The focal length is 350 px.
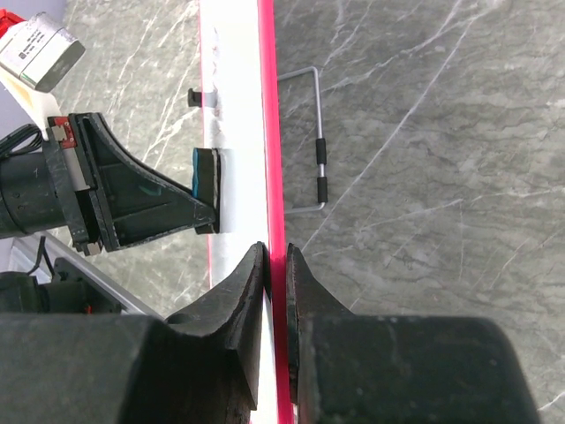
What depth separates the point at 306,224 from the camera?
367 mm

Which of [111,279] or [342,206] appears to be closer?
[342,206]

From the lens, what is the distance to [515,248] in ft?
0.885

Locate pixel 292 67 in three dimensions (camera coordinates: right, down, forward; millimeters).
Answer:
(3, -158, 382)

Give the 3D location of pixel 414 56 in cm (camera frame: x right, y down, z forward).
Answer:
(11.4, -14.1, 31.4)

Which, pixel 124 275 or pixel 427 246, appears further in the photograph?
pixel 124 275

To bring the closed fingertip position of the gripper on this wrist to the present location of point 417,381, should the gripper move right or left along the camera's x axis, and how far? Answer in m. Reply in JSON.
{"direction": "right", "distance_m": 0.017}

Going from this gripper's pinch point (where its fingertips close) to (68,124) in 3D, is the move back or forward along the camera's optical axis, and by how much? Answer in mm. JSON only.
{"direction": "forward", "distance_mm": 72}

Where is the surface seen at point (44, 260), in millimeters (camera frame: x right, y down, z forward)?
(-471, 96, 659)

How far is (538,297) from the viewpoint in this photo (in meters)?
0.261

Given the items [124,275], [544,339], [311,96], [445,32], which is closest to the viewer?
[544,339]

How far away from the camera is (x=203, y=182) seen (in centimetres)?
29.0

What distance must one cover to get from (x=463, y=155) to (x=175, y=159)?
0.358 metres

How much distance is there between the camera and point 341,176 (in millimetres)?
348

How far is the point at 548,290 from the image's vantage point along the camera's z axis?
0.258 metres

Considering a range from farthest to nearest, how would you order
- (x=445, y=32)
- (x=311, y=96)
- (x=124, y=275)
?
(x=124, y=275)
(x=311, y=96)
(x=445, y=32)

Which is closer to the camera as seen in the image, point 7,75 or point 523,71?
point 7,75

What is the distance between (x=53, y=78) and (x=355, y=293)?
0.294 meters

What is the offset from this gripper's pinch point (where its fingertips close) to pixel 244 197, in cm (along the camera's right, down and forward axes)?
(-2.0, -2.6, 4.3)

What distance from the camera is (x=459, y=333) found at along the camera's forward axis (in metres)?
0.034

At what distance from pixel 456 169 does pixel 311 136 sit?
0.147m

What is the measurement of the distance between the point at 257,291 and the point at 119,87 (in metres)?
0.574

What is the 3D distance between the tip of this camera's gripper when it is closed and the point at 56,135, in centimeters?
17.0

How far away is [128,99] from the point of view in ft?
1.770

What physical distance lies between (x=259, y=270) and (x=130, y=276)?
0.483 metres

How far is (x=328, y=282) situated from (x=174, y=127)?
303mm

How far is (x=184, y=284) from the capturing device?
0.462 m
